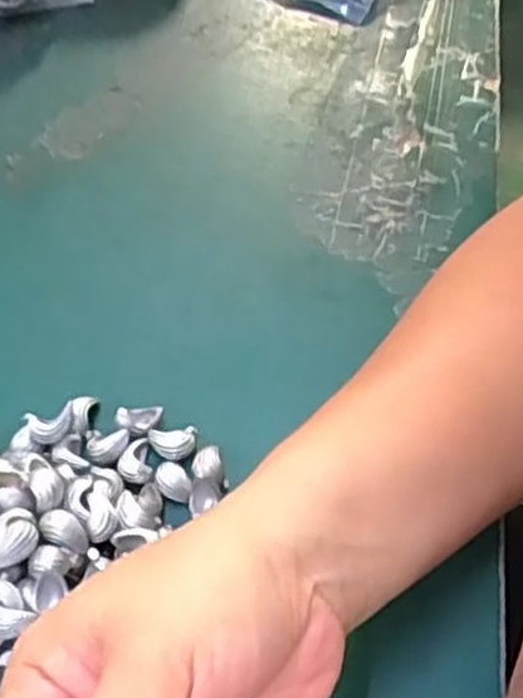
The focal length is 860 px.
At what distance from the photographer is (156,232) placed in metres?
0.435

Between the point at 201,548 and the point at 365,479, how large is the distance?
0.055 meters

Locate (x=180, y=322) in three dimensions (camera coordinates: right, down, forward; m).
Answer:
(-0.037, -0.012, 0.405)

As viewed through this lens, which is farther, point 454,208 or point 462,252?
point 454,208

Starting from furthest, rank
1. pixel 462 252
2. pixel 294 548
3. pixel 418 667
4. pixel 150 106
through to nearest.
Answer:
1. pixel 150 106
2. pixel 462 252
3. pixel 418 667
4. pixel 294 548

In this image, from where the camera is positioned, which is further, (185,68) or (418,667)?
(185,68)

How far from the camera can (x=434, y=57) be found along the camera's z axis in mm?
488

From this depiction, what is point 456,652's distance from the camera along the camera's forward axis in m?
0.295

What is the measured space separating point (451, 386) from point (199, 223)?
0.645ft

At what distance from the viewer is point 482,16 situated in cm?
50.5

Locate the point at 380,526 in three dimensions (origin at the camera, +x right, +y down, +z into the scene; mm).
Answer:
(35, 53, 250)

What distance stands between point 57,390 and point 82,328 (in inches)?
1.30

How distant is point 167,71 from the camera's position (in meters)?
0.497

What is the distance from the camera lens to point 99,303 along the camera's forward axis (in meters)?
0.413

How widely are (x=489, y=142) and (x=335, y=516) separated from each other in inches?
10.89

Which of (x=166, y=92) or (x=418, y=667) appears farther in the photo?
(x=166, y=92)

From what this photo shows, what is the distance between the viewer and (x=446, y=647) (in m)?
0.296

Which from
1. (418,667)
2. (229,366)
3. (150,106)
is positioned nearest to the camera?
(418,667)

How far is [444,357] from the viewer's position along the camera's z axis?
0.942 feet

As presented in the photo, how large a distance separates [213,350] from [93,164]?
13.1 cm

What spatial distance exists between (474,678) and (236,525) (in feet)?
0.394

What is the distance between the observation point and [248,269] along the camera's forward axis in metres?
0.413

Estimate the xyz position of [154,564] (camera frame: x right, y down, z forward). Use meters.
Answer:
(-0.028, 0.056, 0.222)
